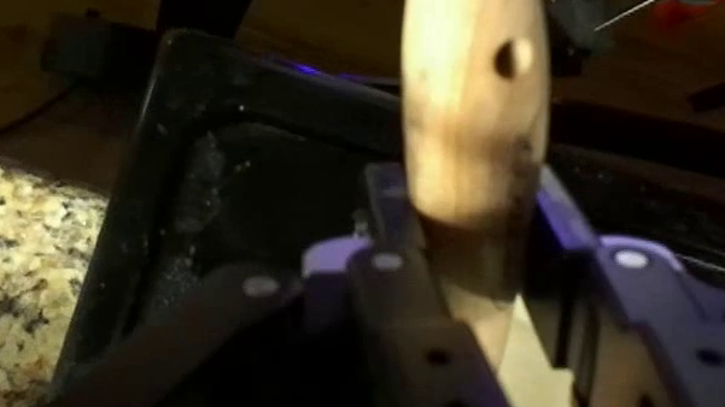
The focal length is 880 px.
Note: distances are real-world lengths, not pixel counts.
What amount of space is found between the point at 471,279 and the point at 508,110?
0.033 metres

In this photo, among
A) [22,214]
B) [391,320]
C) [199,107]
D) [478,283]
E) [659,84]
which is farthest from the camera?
[659,84]

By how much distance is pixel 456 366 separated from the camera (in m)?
0.100

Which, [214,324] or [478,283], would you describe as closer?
[214,324]

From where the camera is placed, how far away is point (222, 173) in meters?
0.333

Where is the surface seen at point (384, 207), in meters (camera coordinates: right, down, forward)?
(0.004, 0.001, 0.154)

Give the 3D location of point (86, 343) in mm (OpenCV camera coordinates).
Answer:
(-96, 49, 306)

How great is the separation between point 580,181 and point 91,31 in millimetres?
902

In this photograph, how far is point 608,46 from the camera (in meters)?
0.485

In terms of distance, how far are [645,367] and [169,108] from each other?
0.245 meters

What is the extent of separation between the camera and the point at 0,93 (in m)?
1.165

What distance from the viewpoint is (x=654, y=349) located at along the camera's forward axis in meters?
0.106

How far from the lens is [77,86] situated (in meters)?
1.185

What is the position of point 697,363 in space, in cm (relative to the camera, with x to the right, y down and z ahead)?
(3.7, 1.8, 10.3)

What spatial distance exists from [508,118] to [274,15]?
119.5 cm

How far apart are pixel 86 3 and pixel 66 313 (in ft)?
3.104

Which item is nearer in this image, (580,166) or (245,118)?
(245,118)

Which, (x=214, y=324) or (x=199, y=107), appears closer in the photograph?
(x=214, y=324)

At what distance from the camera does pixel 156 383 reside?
10.2cm

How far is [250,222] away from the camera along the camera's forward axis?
33.5 cm

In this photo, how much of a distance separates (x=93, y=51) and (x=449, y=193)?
1.059 metres

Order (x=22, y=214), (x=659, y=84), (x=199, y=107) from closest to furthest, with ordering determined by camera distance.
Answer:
1. (x=199, y=107)
2. (x=22, y=214)
3. (x=659, y=84)

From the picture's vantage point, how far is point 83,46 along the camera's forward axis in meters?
1.123
